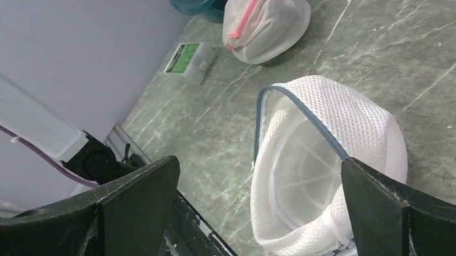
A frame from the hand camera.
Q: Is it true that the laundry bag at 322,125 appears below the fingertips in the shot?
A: No.
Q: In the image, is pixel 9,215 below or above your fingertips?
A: Below.
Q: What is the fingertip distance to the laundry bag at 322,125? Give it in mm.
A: 104 millimeters.
